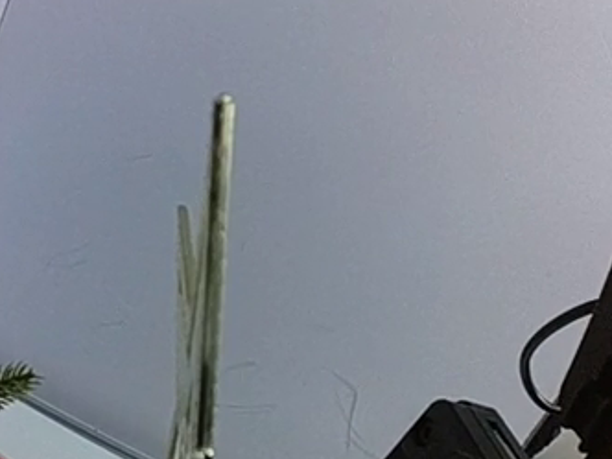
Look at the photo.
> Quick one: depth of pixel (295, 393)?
79.6 centimetres
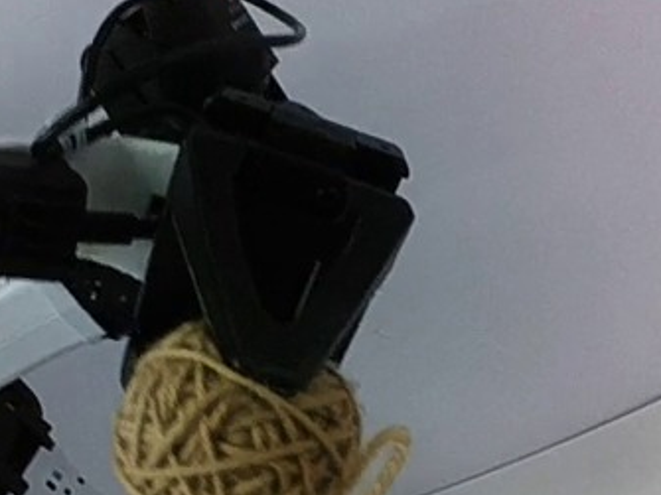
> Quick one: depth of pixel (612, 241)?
62.1 centimetres
